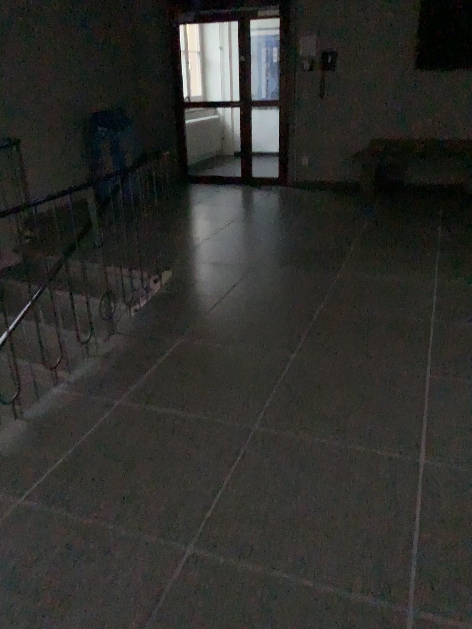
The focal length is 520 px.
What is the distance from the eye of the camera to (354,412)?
92.8 inches

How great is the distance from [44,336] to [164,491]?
216 centimetres

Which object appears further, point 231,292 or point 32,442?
point 231,292

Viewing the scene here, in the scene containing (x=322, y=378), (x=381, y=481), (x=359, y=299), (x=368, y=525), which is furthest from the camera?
(x=359, y=299)

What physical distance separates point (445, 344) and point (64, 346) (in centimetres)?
247

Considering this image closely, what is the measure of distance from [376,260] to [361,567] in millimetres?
2981

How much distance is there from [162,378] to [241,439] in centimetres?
65

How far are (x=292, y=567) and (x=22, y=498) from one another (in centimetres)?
102

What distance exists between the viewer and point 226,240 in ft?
16.0

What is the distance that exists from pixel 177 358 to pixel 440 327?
1577 mm

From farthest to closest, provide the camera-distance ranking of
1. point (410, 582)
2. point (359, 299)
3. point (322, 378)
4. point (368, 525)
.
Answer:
point (359, 299), point (322, 378), point (368, 525), point (410, 582)

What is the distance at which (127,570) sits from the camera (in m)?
1.63

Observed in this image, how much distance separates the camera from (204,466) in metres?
2.06

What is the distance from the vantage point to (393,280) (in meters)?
3.84

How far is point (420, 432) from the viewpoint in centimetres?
221

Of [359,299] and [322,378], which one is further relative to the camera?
[359,299]

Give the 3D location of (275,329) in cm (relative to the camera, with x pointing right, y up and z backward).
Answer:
(24, -13, -316)

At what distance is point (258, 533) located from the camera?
1744 millimetres

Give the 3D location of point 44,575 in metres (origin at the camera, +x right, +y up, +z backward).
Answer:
(-0.59, -0.83, -1.63)

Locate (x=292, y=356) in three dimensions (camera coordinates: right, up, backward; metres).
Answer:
(0.31, -0.27, -2.85)

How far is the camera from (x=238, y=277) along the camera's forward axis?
13.0ft

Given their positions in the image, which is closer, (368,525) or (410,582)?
(410,582)

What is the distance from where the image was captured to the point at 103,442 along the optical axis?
223 centimetres
